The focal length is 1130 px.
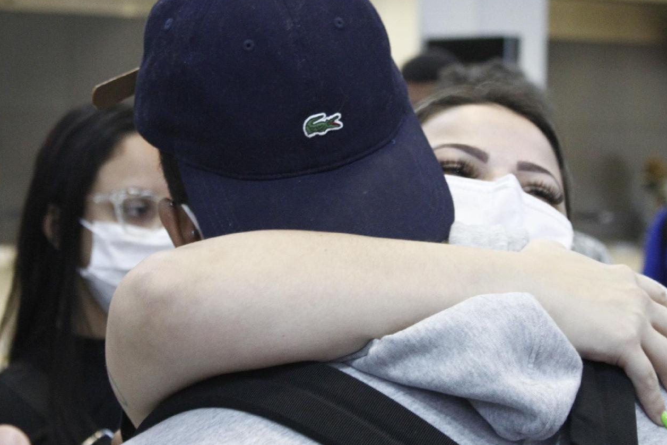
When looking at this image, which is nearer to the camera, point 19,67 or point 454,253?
point 454,253

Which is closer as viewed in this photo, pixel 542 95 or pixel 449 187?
pixel 449 187

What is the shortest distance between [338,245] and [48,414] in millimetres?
975

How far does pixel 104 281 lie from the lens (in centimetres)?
190

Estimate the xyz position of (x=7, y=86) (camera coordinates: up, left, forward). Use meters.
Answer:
(1.60, 3.83, 13.40)

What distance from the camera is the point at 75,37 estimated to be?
13559 millimetres

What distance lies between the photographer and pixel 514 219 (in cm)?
109

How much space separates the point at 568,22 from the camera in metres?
16.1

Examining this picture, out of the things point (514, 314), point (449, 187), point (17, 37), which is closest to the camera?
point (514, 314)

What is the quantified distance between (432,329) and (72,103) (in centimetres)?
1300

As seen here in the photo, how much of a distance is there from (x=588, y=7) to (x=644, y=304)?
15979 millimetres

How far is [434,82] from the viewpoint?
3885 millimetres

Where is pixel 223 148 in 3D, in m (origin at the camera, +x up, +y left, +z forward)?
(0.06, 0.08, 0.86)

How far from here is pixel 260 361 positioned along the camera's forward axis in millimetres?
812

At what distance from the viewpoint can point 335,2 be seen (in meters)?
0.87

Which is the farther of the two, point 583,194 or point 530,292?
point 583,194

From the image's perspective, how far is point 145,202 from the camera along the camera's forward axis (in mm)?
1978

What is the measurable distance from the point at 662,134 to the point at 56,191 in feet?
52.4

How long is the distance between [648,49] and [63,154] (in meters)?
15.9

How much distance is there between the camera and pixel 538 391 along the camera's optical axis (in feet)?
2.59

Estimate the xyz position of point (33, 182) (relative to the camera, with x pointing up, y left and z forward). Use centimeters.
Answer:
(7, 52, 198)

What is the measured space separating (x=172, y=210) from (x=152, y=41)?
15cm

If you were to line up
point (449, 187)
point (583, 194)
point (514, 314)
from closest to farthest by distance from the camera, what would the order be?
point (514, 314) < point (449, 187) < point (583, 194)
